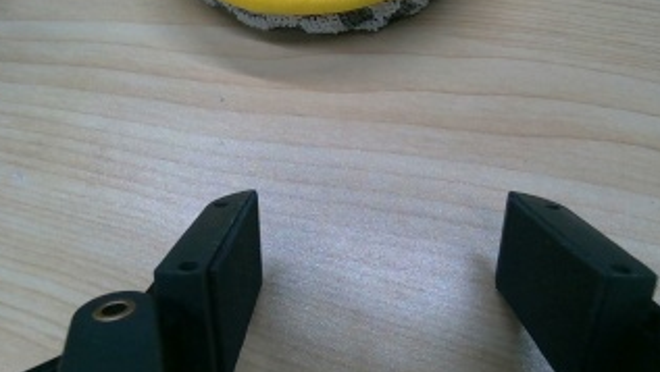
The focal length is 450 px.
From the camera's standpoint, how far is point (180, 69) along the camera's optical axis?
0.15m

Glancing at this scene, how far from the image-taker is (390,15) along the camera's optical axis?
14.2 centimetres

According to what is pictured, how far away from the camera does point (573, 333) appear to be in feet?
0.23

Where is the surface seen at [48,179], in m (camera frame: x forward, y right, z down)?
(0.126, -0.077, -0.002)

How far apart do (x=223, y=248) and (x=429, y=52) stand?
103 mm

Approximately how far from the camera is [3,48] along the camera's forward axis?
0.15 m

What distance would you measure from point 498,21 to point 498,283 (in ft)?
0.31

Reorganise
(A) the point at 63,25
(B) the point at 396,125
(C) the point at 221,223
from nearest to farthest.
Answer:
(C) the point at 221,223, (B) the point at 396,125, (A) the point at 63,25

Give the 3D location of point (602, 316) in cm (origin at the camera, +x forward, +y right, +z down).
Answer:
(6.4, 4.0, 1.9)

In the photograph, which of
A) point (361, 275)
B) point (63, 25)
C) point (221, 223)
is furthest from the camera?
point (63, 25)

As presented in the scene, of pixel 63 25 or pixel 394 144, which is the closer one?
pixel 394 144

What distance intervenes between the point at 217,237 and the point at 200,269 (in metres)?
0.01

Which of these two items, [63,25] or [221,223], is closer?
[221,223]

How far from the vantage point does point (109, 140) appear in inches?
5.22

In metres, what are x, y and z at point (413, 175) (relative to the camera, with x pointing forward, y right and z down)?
(0.123, 0.023, -0.003)

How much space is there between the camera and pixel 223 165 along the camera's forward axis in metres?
0.13

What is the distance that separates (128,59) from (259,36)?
0.04 metres

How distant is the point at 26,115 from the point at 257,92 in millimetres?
69

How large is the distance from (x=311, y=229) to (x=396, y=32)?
77 mm

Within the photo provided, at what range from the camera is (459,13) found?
156 millimetres

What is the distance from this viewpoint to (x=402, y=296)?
0.11 metres

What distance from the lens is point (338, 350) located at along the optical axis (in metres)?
0.10
